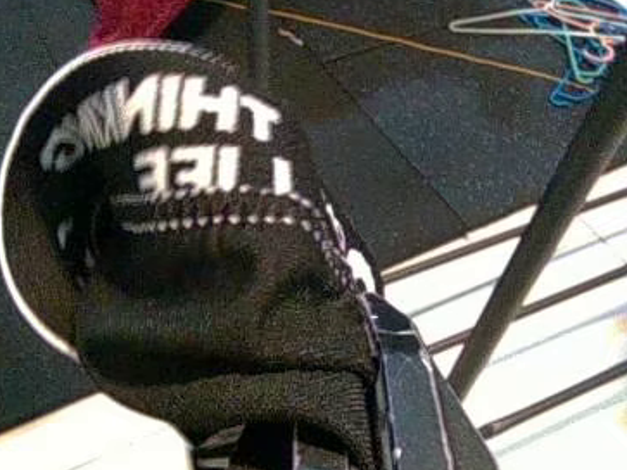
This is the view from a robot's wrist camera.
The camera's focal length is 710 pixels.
Operator: Estimate the camera's range to the surface at (560, 422). (in centimeters) Answer in a sentence.
Robot: I'd say 89.3 centimetres.
Operator: what is distance between the surface at (560, 422) and the surface at (572, 0)
(in centimeters) Tell me briefly.
Robot: ~98.5 centimetres
Operator: farther from camera: the surface at (572, 0) than the surface at (386, 398)?
Robot: Yes
Operator: Can you measure the surface at (111, 365) to the surface at (94, 462), in centimeters? Tell me briefly.
Robot: Close to 82.1 centimetres.
Operator: Looking at this photo, is the surface at (111, 365) or the surface at (422, 254) farther from where the picture was taken? Answer in a sentence.
Robot: The surface at (422, 254) lies farther out.
Operator: In terms of distance to the camera, which is greater: the surface at (90, 254) or the surface at (94, 462)? Answer in a sentence.
Robot: The surface at (94, 462) is further.
Operator: Measure the surface at (386, 398) to the surface at (90, 254), straight line. (in centimeters) Answer in a sentence.
Robot: It's about 4.3 centimetres.
